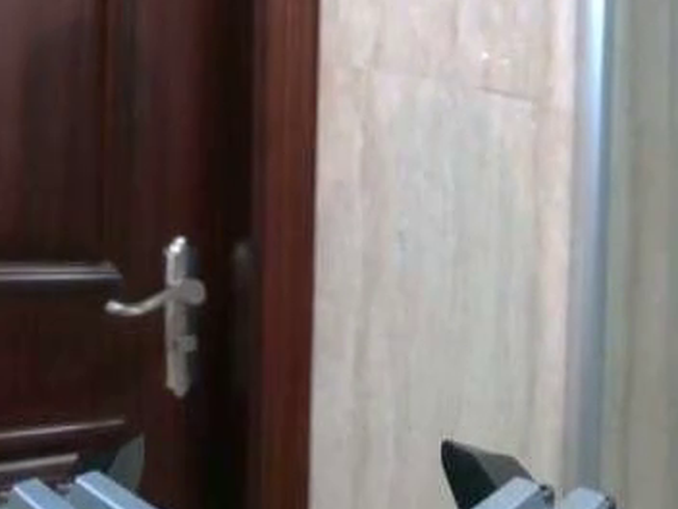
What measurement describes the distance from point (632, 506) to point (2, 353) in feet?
3.444

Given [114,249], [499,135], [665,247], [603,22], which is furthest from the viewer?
[665,247]

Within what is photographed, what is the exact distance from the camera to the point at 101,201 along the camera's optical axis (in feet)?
2.294

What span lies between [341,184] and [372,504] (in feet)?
1.024

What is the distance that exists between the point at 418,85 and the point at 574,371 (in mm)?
444

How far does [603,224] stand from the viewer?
102.1 centimetres

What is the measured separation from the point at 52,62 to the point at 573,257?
31.40 inches

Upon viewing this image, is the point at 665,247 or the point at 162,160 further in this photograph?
the point at 665,247

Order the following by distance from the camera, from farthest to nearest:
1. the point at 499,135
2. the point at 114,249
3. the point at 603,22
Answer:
the point at 603,22
the point at 499,135
the point at 114,249

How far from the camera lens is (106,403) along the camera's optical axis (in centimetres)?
70.7

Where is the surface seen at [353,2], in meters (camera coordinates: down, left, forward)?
(-0.235, -0.016, 0.783)

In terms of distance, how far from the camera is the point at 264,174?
70.8cm

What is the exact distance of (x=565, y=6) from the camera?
3.352 feet

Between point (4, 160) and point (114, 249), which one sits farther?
point (114, 249)

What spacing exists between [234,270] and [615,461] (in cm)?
74.5

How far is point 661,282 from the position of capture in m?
1.176

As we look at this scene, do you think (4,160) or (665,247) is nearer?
(4,160)

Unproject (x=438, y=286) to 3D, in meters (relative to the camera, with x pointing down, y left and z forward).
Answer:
(0.032, -0.132, 0.872)

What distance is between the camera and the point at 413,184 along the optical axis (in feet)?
2.765

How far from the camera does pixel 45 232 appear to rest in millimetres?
665

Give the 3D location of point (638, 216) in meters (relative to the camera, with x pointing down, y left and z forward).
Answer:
(-0.049, -0.504, 1.127)

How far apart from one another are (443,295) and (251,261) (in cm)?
29.2

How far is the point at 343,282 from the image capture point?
2.562 feet
